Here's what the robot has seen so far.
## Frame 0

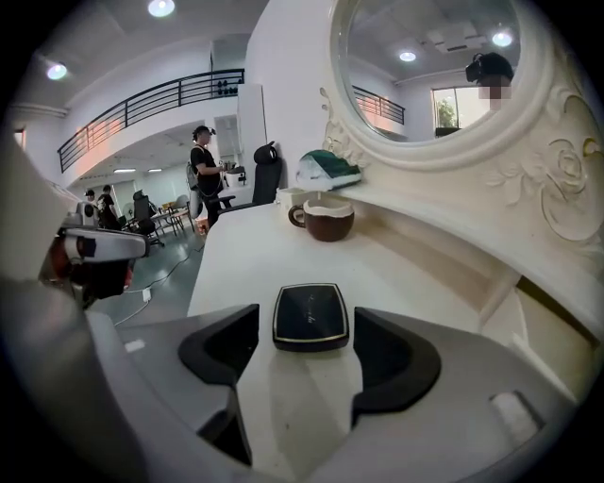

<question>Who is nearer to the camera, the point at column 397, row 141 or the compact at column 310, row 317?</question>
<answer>the compact at column 310, row 317</answer>
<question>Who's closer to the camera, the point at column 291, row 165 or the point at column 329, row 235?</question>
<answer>the point at column 329, row 235</answer>
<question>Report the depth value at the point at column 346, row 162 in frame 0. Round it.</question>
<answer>35 cm</answer>
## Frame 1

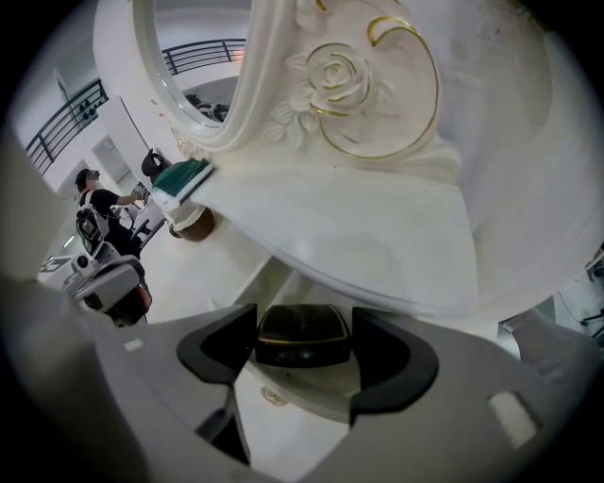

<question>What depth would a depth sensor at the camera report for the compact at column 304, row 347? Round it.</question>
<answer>8 cm</answer>
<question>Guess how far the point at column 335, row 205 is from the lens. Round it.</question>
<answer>13 cm</answer>
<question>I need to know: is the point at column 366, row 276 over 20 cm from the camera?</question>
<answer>no</answer>
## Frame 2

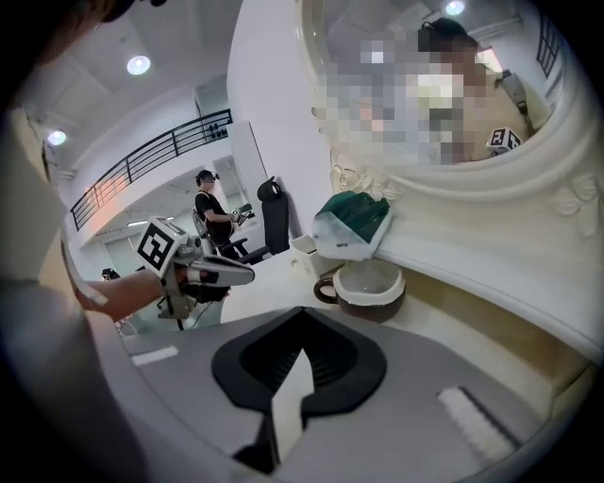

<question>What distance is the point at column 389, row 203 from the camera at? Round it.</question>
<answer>26 cm</answer>
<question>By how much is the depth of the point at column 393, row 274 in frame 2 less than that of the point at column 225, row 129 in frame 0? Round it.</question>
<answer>222 cm</answer>
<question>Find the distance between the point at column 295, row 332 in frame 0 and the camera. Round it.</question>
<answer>10 cm</answer>
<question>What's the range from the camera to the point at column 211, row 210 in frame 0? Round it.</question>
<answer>152 cm</answer>
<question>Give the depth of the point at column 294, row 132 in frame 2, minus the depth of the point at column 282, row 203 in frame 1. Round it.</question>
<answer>37 cm</answer>
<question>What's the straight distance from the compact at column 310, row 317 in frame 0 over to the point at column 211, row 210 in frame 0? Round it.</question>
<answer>185 cm</answer>
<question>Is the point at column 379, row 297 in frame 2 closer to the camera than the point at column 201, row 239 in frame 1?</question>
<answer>yes</answer>
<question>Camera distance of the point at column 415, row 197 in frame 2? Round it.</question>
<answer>20 cm</answer>
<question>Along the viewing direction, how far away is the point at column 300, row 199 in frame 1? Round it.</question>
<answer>15 cm</answer>
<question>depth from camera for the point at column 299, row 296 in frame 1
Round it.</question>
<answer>17 cm</answer>
